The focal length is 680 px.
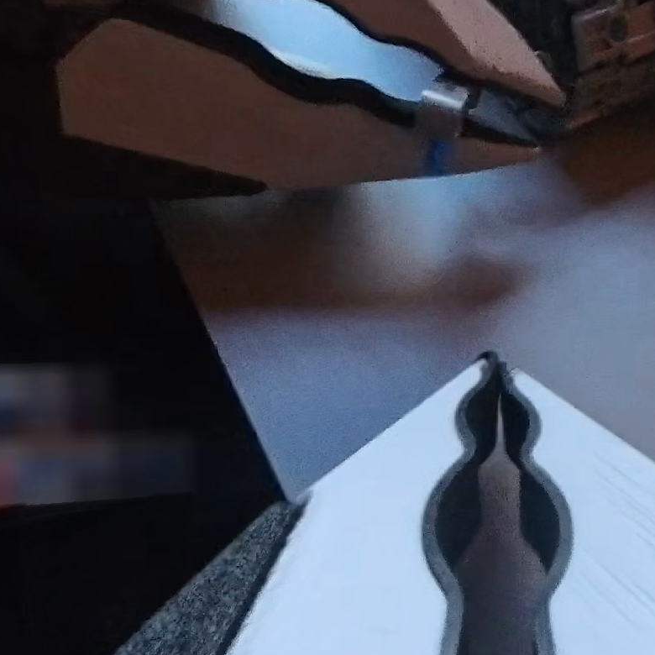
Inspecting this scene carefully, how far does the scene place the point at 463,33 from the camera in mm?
146

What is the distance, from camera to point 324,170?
0.164 m

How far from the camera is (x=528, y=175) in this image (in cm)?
19.4

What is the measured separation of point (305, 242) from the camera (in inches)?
7.60

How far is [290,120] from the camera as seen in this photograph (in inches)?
6.27

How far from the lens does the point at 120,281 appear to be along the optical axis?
0.265 meters

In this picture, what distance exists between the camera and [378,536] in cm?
8.8

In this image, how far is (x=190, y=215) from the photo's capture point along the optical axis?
20.4 centimetres

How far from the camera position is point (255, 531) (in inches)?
3.66
